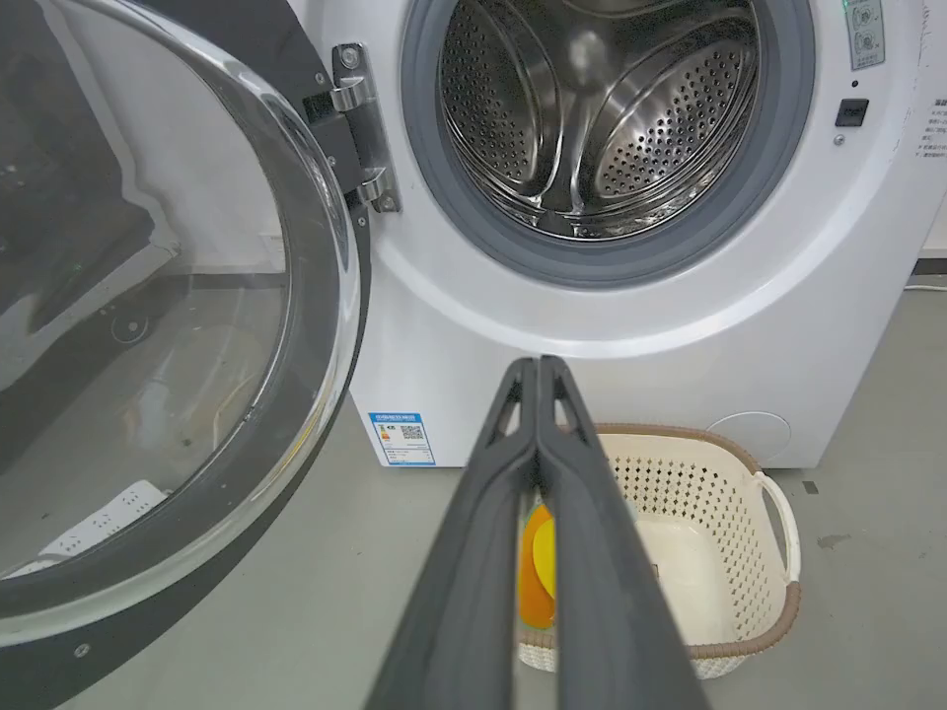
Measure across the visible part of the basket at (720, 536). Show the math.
True size ≈ 23.3 cm
Opposite edges: (676, 428), (767, 648)
Size in the image = √((767 − 676)² + (648 − 428)²) = 238 px
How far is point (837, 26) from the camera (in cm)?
34.7
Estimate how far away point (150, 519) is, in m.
0.28
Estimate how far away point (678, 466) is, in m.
0.58
